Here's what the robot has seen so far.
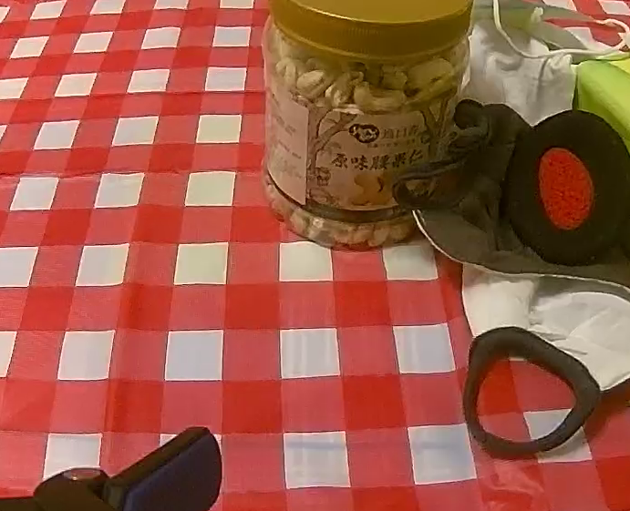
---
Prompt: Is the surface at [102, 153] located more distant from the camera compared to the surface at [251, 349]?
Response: yes

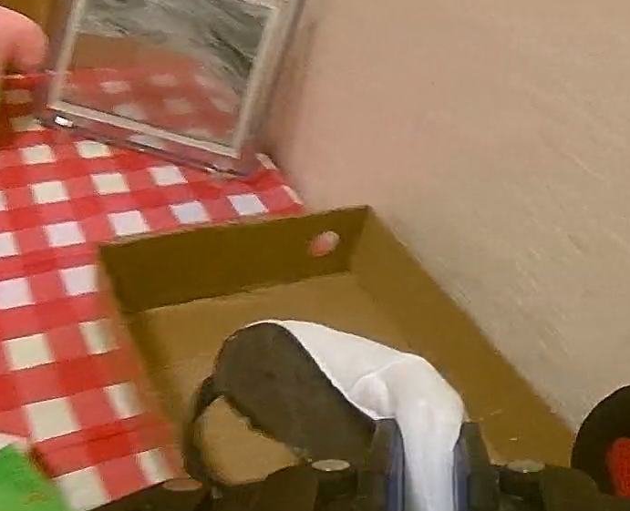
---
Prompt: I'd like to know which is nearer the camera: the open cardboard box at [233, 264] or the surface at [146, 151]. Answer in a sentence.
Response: The open cardboard box at [233, 264] is closer to the camera.

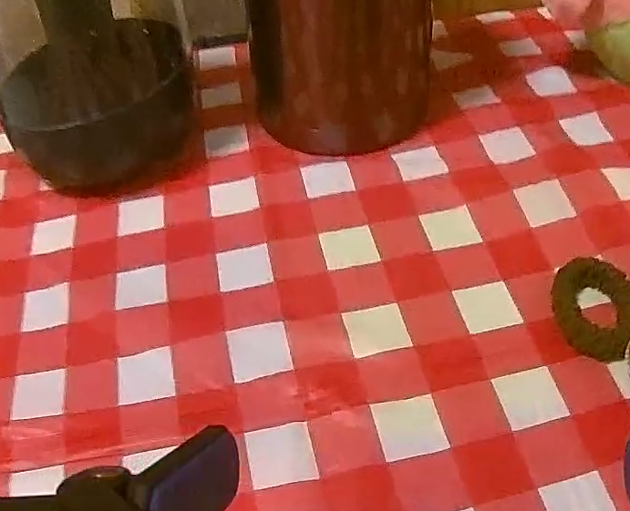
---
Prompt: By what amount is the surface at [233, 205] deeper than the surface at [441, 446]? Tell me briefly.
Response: Approximately 0.113 metres.

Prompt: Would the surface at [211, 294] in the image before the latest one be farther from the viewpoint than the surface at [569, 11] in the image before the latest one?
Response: yes

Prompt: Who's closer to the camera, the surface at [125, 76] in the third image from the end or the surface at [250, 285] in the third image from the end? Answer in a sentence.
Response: The closer one is the surface at [250, 285] in the third image from the end.

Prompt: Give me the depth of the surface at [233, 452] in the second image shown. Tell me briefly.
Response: Roughly 0.382 metres.

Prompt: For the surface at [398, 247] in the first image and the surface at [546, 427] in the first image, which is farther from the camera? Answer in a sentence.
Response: The surface at [398, 247] in the first image is the more distant one.

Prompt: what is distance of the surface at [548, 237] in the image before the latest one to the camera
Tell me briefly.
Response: Looks like 0.388 metres.

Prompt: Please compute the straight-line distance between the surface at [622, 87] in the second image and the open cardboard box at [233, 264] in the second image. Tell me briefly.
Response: Roughly 0.278 metres in a straight line.

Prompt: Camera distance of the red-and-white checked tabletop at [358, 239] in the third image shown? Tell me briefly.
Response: Somewhere near 0.348 metres.

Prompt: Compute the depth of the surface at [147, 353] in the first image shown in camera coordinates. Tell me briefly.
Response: Maybe 0.316 metres.

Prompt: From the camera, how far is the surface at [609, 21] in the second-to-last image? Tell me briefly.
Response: 0.330 metres.

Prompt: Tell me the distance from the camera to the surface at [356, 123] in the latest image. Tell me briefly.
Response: 0.383 metres.

